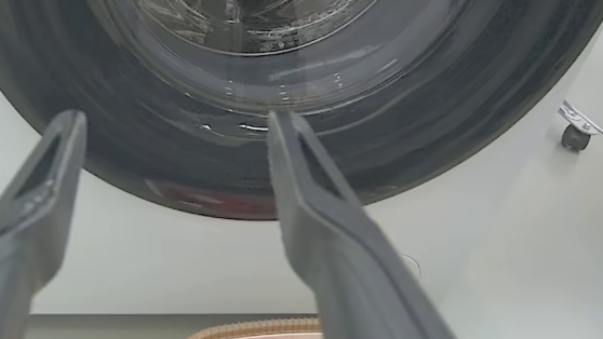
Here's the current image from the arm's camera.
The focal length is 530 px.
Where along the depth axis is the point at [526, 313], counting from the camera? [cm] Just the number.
85
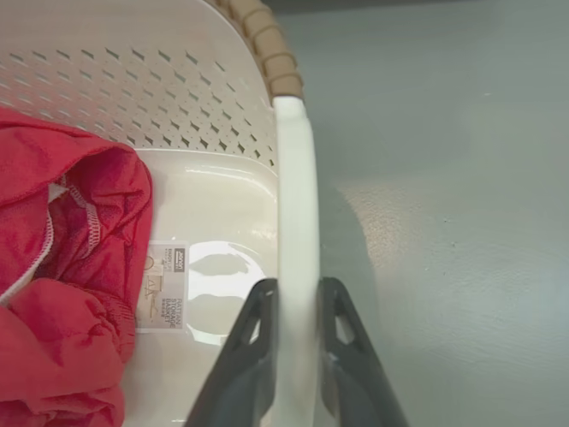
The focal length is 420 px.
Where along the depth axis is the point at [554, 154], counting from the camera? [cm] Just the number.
21
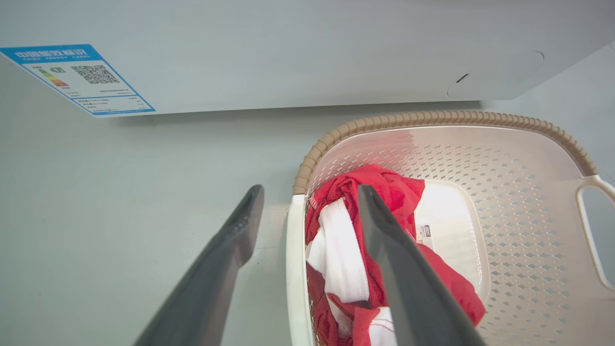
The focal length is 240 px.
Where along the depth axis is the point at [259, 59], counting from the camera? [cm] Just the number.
22
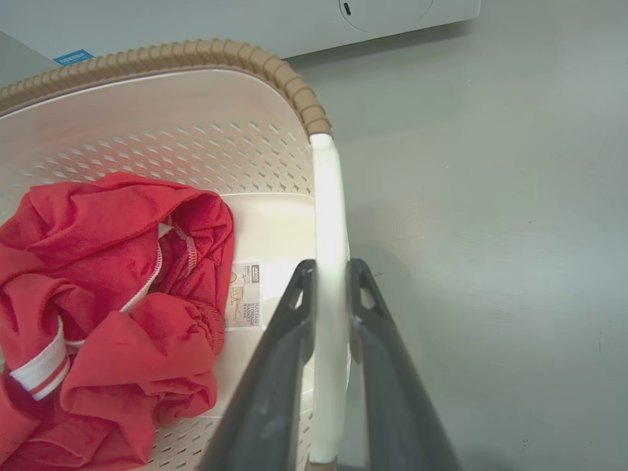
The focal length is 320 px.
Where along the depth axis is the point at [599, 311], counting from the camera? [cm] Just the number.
22
